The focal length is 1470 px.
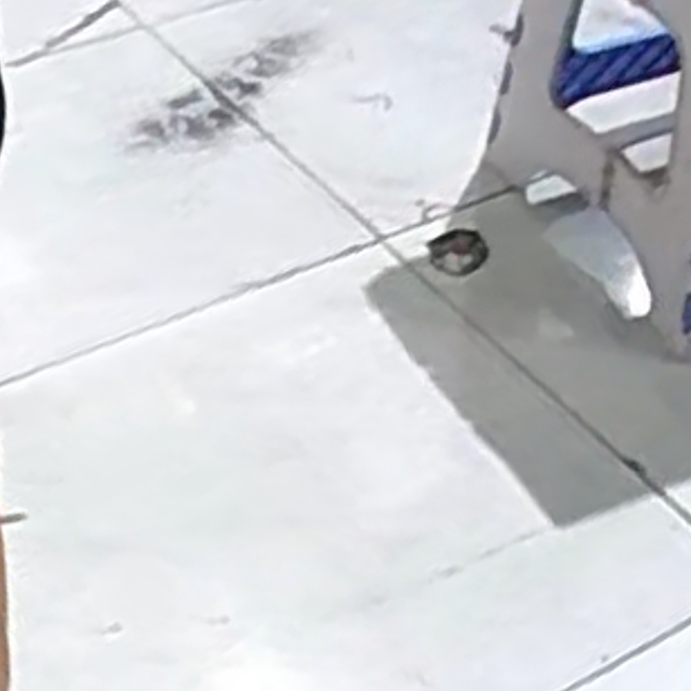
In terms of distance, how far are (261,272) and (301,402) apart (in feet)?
0.45

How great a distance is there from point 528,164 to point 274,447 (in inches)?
11.86

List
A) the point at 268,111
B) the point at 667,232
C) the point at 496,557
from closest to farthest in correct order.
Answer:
the point at 496,557, the point at 667,232, the point at 268,111

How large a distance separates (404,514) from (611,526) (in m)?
0.12

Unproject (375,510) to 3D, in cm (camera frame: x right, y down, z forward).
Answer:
(1.8, 9.6, 85.3)

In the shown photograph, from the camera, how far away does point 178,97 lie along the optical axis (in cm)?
118.6

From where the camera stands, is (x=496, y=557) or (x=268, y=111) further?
(x=268, y=111)

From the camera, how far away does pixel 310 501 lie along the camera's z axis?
860 mm

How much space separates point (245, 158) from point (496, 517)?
399 millimetres

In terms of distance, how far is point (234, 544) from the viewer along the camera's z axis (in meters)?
0.84

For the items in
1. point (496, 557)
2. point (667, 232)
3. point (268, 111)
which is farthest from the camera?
point (268, 111)

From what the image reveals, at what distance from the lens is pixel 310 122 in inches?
45.22

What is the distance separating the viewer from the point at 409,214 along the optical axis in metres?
1.06

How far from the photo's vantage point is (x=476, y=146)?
3.584 feet

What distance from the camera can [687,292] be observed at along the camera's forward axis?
91.8 cm

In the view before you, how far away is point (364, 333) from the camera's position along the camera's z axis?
970mm

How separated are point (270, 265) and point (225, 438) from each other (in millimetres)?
168

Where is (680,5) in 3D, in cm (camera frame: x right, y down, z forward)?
(19.8, -20.0, 86.2)

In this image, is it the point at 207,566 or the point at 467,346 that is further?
the point at 467,346

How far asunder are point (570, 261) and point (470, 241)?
0.240ft

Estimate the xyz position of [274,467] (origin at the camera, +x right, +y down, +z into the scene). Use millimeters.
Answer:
(-42, 73, 877)

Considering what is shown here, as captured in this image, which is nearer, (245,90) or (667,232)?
(667,232)

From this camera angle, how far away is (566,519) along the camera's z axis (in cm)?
83.1
